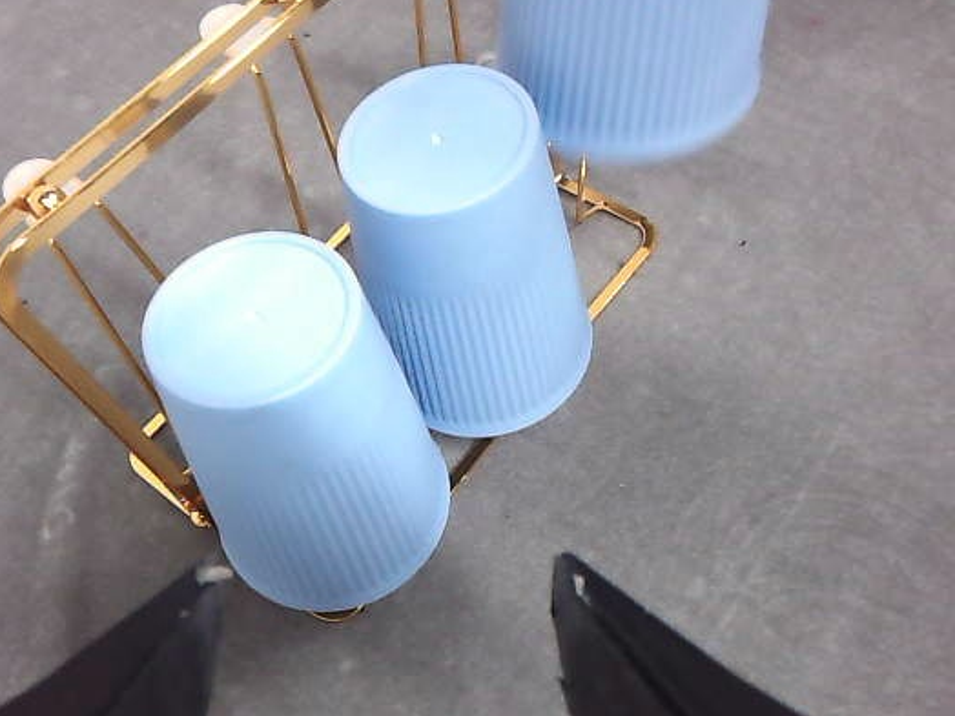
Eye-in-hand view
From the current fingertip position, the blue cup at x=458, y=225 is reached by moving 1.8 centimeters right, 3.4 centimeters up and 11.6 centimeters forward.
